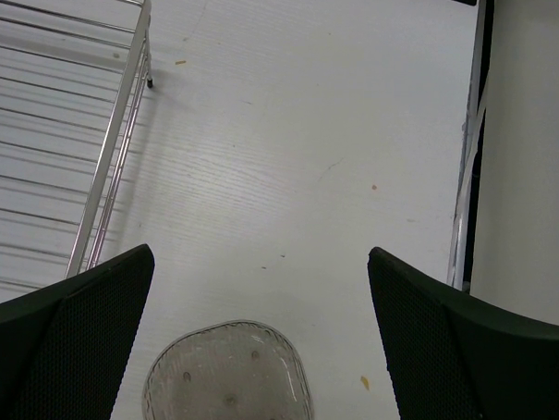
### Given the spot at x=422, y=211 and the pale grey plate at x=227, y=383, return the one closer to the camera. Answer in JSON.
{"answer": "pale grey plate at x=227, y=383"}

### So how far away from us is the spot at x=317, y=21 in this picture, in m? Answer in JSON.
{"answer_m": 0.413}

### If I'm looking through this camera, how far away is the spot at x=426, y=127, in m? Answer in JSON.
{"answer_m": 0.408}

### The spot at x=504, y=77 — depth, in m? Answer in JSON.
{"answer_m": 0.417}

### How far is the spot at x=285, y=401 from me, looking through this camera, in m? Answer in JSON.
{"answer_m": 0.337}

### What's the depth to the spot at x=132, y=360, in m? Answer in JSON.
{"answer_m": 0.329}

